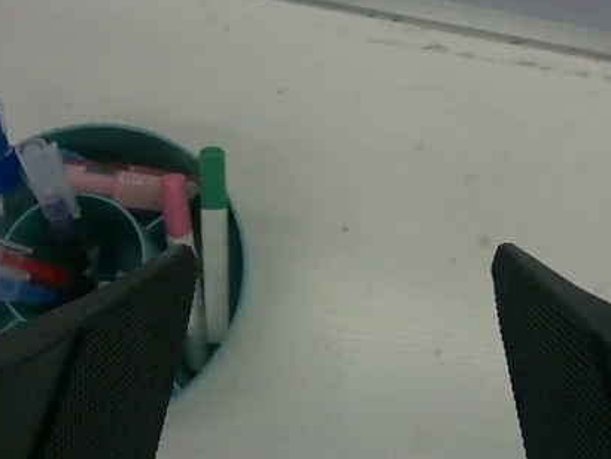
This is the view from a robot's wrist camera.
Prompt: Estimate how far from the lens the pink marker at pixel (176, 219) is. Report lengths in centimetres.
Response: 28.9 centimetres

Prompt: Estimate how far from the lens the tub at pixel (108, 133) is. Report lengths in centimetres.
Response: 30.9 centimetres

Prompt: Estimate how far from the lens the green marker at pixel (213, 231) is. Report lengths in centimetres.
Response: 29.5 centimetres

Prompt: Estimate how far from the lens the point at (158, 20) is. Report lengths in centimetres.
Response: 42.5 centimetres

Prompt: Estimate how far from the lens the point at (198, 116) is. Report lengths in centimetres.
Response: 41.0 centimetres

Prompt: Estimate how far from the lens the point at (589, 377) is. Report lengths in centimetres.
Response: 9.0 centimetres

